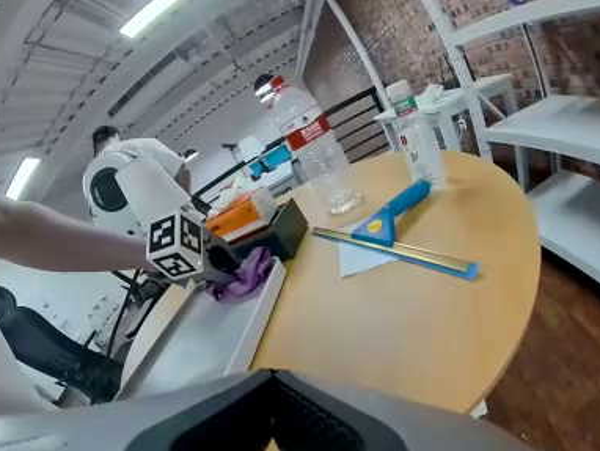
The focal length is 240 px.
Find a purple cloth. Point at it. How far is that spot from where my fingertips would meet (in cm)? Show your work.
Where the fingertips would meet: pixel (264, 369), depth ≈ 10.7 cm
Purple cloth: pixel (258, 263), depth ≈ 40.8 cm
Ahead = object depth - fingertip depth = 40.8 - 10.7 = 30.1 cm
Right of the fingertips ≈ -3.0 cm
Down from the fingertips ≈ -4.4 cm
Total distance = sqrt(ahead^2 + right^2 + down^2) = sqrt(30.1^2 + (-3.0)^2 + (-4.4)^2) = 30.6 cm
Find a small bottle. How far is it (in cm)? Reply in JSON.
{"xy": [418, 142], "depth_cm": 30.7}
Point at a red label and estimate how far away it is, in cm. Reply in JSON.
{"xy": [307, 134], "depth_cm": 39.3}
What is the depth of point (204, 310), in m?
0.422
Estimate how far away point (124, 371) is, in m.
0.419
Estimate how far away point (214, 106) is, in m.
3.739
